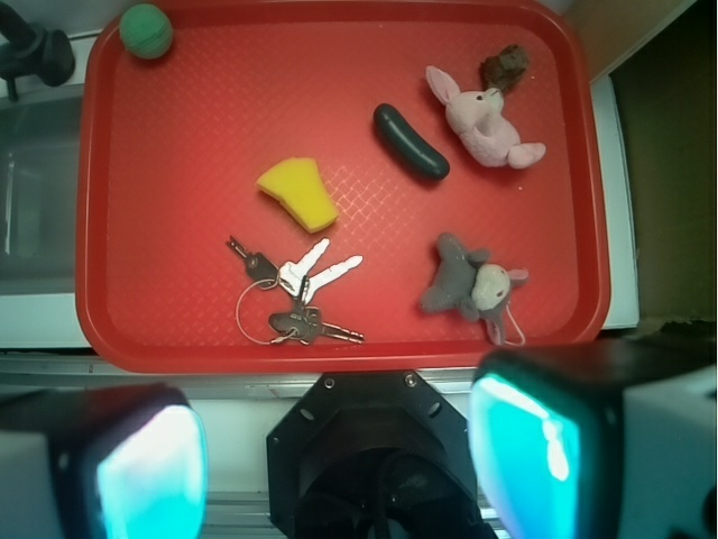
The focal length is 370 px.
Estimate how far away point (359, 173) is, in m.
0.292
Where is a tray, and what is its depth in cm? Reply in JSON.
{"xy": [169, 349], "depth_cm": 27.5}
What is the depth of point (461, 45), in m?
0.302
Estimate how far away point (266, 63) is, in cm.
29.6
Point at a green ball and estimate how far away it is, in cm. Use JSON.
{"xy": [147, 29], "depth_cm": 26.6}
